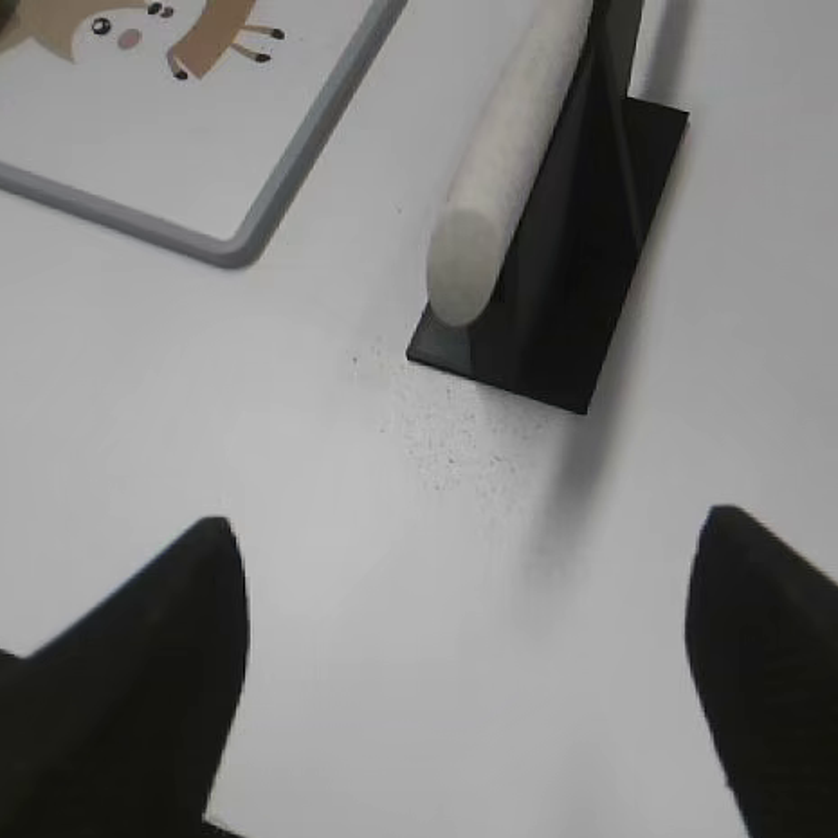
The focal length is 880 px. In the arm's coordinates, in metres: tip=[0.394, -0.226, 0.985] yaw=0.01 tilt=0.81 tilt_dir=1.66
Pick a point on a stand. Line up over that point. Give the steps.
Stand: pixel (537, 343)
Going straight down, the gripper lands at: (505, 692)
Error right in the image ≈ 0.016 m
Error up in the image ≈ 0.134 m
Image right, in the arm's axes = (cos(yaw), sin(yaw)) = (cos(0.01), sin(0.01)) = (1.000, 0.010)
Image up, in the arm's axes = (-sin(yaw), cos(yaw)) = (-0.010, 1.000)
Move = error right × image right + error up × image up = 0.016 × (1.000, 0.010) + 0.134 × (-0.010, 1.000) = (0.015, 0.134) m
Target = tip + move = (0.394, -0.226) + (0.015, 0.134) = (0.409, -0.092) m
Length of the move = √(0.015² + 0.134²) = 0.135 m
Lined up to begin with (within 0.02 m)? 0.135 ≥ 0.02, so no
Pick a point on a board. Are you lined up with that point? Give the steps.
Board: pixel (173, 125)
Going straight down, the gripper lands at: (505, 692)
Error right in the image ≈ -0.147 m
Error up in the image ≈ 0.249 m
Image right, in the arm's axes = (cos(yaw), sin(yaw)) = (cos(0.01), sin(0.01)) = (1.000, 0.010)
Image up, in the arm's axes = (-sin(yaw), cos(yaw)) = (-0.010, 1.000)
Move = error right × image right + error up × image up = -0.147 × (1.000, 0.010) + 0.249 × (-0.010, 1.000) = (-0.149, 0.248) m
Target = tip + move = (0.394, -0.226) + (-0.149, 0.248) = (0.245, 0.022) m
Length of the move = √((-0.149)² + 0.248²) = 0.289 m
Lined up (within 0.02 m)? 0.289 ≥ 0.02, so no
